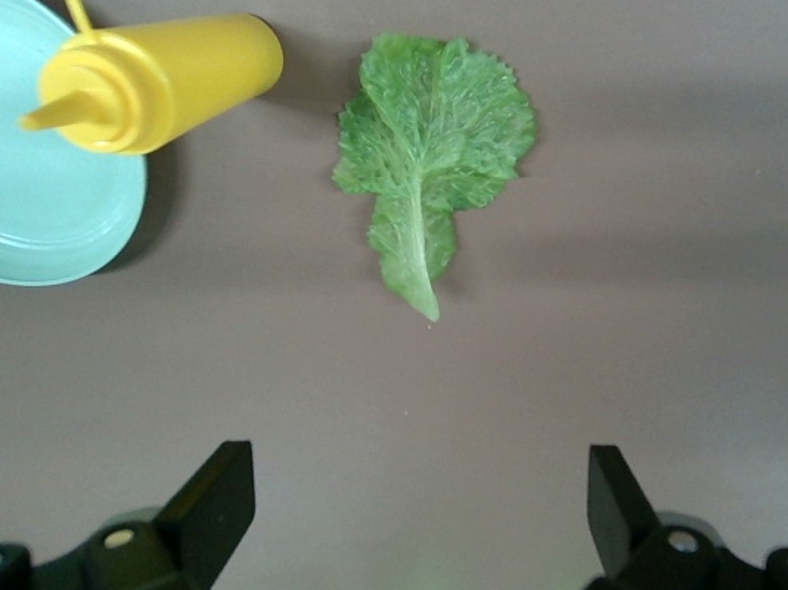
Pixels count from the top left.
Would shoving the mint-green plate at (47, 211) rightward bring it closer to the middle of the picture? Yes.
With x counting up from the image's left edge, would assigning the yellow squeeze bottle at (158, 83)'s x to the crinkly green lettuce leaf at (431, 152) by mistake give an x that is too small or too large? Too small.
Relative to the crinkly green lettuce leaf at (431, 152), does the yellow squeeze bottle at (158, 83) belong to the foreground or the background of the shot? The foreground.
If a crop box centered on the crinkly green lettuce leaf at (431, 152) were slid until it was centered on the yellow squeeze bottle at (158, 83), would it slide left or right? Left.
